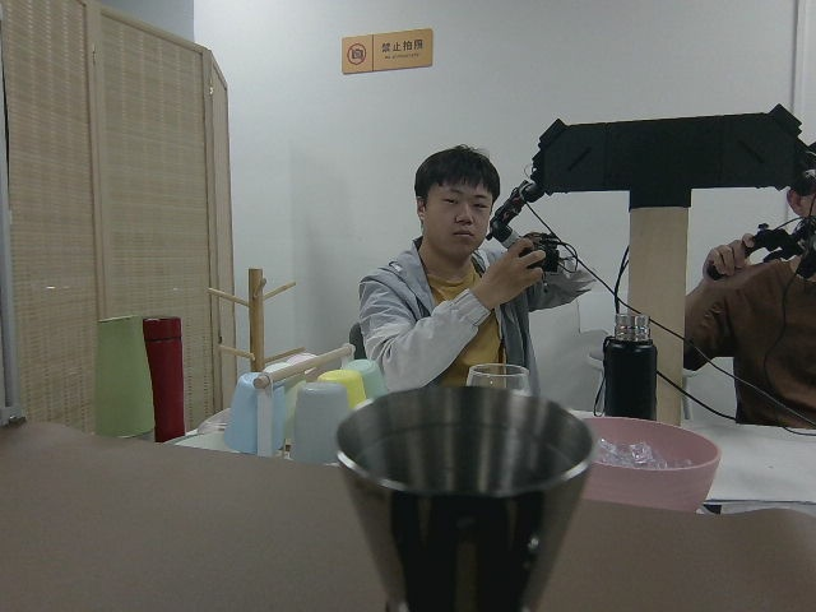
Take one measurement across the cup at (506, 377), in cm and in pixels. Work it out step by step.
True size ≈ 6.2 cm
Edge pixels: (468, 371), (528, 381)
Apparent size = √((528 − 468)² + (381 − 371)²) = 61 px
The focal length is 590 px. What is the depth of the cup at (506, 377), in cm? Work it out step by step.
Depth = focal length × true size / apparent size = 590 × 6.2 / 61 = 60.0 cm
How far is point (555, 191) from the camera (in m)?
1.098
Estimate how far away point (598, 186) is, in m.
1.067
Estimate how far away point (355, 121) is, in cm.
254.9
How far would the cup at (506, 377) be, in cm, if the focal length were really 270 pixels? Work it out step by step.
Depth = focal length × true size / apparent size = 270 × 6.2 / 61 = 27.4 cm
